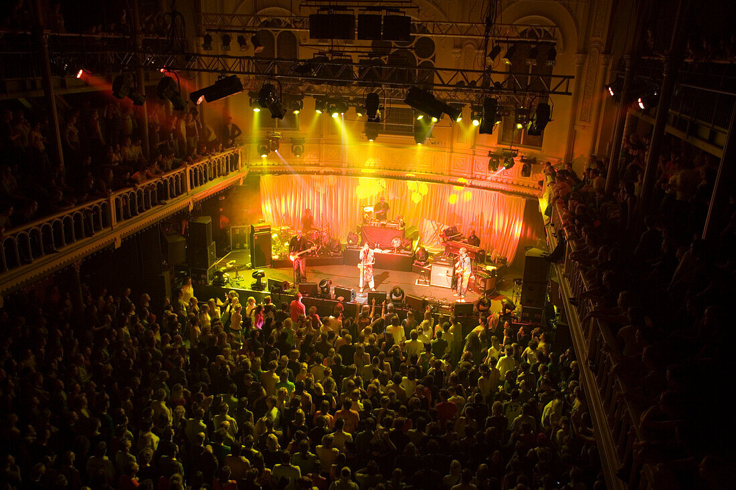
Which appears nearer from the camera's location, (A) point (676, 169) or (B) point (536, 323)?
(A) point (676, 169)

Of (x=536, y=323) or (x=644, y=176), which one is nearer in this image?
(x=644, y=176)

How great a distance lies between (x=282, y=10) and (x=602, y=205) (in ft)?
43.8

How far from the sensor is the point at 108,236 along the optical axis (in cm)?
1167

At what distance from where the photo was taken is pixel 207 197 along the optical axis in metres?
16.8

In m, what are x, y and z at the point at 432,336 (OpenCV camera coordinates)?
(1.45, 2.06, 12.56)

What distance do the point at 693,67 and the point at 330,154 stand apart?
12.8 meters

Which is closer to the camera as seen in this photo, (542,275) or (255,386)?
(255,386)

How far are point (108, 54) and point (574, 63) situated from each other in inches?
502

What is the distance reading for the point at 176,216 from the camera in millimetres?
17281

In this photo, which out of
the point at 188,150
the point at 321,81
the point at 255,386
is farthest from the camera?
the point at 188,150

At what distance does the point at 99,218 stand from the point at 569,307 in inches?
364

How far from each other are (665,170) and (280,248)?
43.9 feet

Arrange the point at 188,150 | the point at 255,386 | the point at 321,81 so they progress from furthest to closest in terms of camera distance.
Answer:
the point at 188,150
the point at 321,81
the point at 255,386

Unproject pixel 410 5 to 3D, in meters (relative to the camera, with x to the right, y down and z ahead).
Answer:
(1.37, -7.75, 18.06)

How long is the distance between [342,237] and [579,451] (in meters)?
15.0

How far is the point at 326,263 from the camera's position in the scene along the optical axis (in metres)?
19.3

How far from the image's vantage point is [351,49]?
62.3 feet

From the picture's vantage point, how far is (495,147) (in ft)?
61.3

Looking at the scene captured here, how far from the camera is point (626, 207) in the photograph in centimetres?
897

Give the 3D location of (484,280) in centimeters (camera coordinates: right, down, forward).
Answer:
(359, 109, 1716)

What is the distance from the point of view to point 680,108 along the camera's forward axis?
939cm

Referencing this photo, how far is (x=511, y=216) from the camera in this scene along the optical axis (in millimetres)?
18828
